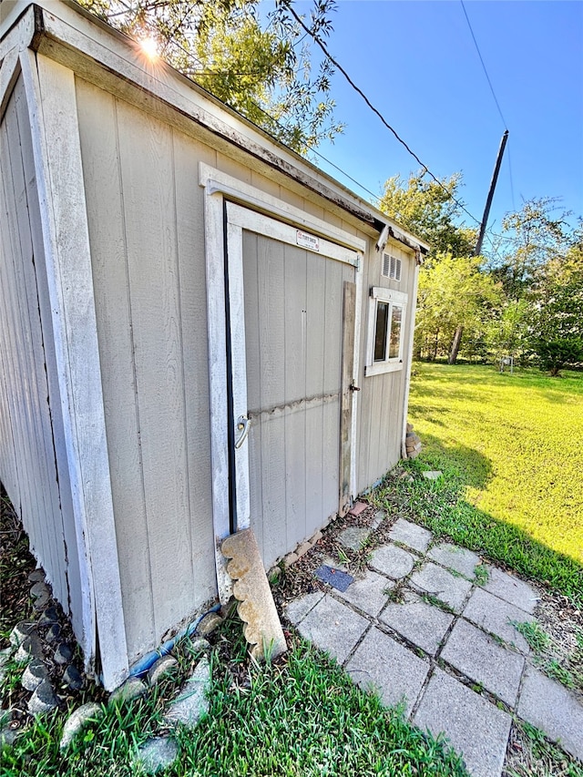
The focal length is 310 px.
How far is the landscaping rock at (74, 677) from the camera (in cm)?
125.1
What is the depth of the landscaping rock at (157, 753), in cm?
109.1
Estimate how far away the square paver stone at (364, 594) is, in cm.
191.1
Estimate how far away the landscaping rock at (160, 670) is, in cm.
134.5
